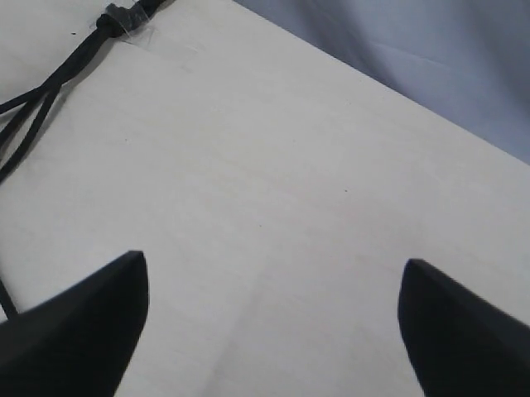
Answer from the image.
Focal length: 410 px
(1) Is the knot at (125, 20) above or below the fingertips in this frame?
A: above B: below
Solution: A
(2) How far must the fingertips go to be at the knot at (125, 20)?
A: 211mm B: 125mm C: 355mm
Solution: C
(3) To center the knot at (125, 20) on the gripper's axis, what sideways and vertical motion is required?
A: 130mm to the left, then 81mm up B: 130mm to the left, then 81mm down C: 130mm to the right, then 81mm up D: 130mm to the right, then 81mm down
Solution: A
